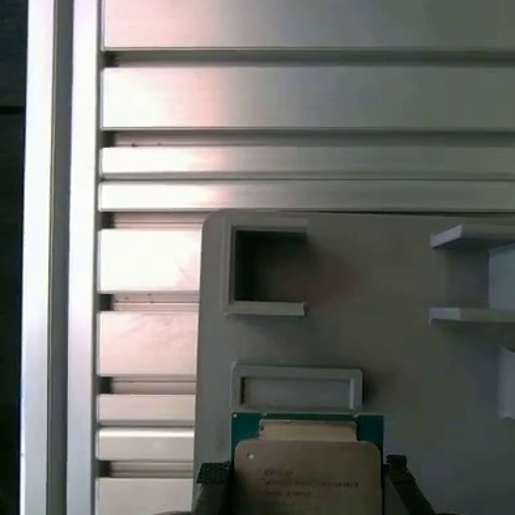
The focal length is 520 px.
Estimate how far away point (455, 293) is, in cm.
24.2
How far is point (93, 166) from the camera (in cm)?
25.3
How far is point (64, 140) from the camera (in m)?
0.26
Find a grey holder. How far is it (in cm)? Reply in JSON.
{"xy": [507, 250], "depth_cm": 22.3}
